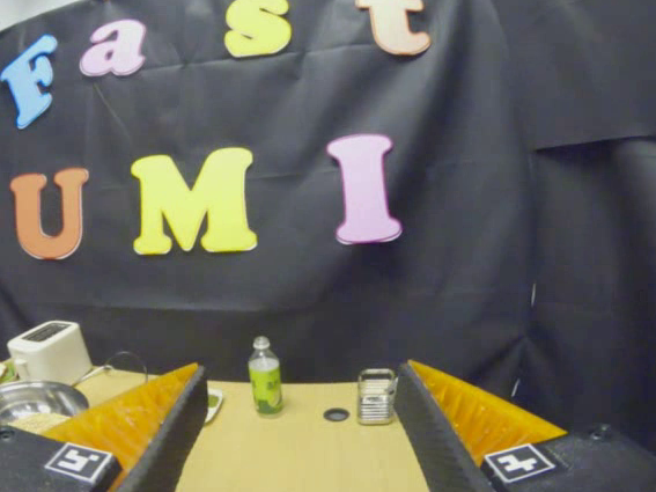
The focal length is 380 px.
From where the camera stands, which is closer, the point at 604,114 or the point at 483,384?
the point at 604,114

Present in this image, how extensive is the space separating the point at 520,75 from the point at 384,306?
839 millimetres

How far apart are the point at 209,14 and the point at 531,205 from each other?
1.169m

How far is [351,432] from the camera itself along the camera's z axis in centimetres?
64.6

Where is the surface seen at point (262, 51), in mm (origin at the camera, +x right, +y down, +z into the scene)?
(-184, -644, 934)

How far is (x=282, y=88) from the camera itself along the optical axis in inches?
36.91

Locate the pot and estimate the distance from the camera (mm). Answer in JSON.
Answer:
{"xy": [21, 405], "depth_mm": 504}

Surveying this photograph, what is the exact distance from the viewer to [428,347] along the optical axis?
969mm

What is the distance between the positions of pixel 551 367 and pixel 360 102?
0.957 m

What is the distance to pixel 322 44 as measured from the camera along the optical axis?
924 mm

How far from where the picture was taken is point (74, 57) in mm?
863

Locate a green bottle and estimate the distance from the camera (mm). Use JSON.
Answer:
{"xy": [263, 376], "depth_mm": 685}

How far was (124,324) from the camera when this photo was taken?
94.7 centimetres

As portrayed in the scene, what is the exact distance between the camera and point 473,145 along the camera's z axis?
36.30 inches

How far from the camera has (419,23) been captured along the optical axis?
3.011ft

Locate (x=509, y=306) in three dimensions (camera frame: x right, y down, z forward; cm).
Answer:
(51.0, 19.5, 94.1)

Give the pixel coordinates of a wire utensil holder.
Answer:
[374,396]

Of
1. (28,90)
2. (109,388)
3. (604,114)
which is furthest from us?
(28,90)

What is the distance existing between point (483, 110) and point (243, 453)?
1.097m

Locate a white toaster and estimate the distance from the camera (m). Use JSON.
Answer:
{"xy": [46, 350], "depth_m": 0.669}

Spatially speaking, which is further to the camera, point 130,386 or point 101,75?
point 101,75
